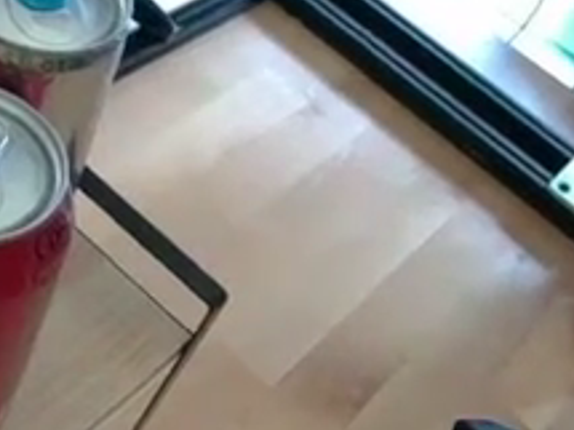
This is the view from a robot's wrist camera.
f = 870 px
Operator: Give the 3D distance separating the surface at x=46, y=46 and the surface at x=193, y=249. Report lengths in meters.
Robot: 0.360 m
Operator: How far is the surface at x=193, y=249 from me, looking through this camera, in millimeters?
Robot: 581 mm
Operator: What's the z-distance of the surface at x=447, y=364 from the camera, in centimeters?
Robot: 60.8 cm
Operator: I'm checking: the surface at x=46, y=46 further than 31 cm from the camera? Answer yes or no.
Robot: No
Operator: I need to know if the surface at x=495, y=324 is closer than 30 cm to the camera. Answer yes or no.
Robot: No
